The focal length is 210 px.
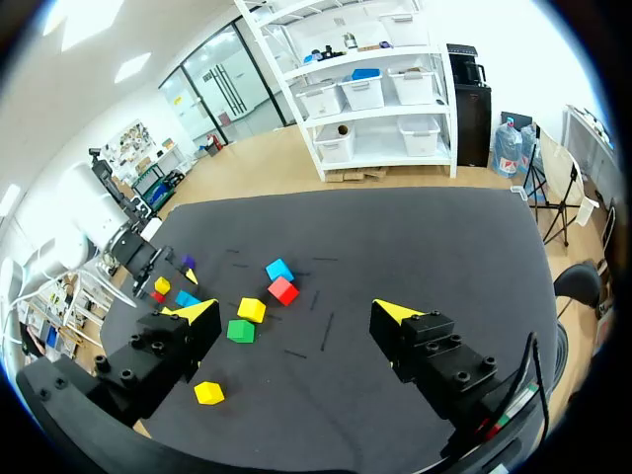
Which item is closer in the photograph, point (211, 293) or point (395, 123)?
point (211, 293)

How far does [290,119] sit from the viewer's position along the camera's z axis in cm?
325.0

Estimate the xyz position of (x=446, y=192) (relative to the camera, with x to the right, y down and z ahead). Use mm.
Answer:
(277, -74, 329)

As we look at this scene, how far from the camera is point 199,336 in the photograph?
0.266ft

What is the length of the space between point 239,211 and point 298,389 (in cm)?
46.7

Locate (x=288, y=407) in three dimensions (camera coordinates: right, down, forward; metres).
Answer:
(-0.018, 0.230, 0.198)

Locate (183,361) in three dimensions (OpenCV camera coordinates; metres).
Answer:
(-0.049, 0.054, 0.062)

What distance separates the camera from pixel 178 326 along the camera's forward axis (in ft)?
0.218

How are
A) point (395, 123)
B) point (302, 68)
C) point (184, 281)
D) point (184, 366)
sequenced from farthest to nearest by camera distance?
point (395, 123) → point (302, 68) → point (184, 281) → point (184, 366)

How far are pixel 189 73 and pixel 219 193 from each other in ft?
9.416

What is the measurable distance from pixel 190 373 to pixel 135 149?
4803mm

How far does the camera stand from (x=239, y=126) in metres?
3.653

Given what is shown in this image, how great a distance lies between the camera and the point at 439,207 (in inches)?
12.43

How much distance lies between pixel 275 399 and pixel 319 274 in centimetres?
20.8

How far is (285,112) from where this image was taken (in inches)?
124.09

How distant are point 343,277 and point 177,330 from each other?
10.62 inches

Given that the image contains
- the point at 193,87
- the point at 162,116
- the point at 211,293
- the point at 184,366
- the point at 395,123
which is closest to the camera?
the point at 184,366

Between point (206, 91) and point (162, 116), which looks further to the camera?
point (162, 116)

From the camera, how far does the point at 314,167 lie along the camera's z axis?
2026mm

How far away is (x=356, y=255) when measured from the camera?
327 mm

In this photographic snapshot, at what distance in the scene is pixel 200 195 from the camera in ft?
9.118

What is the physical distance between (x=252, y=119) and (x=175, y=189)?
2.086 meters

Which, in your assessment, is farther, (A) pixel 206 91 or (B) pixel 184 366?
(A) pixel 206 91
